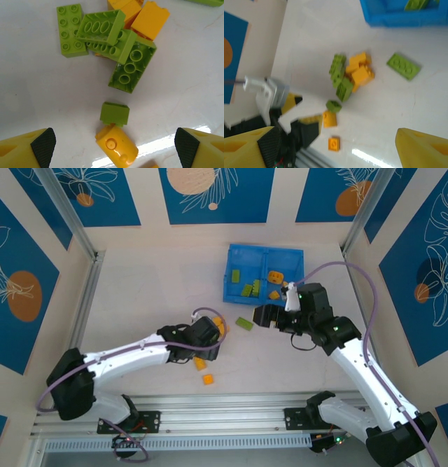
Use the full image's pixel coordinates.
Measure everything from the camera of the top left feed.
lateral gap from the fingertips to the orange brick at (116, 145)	Right: 0.3 centimetres.
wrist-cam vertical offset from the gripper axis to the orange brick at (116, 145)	Down: 5.8 centimetres.
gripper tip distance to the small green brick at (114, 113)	6.2 centimetres.
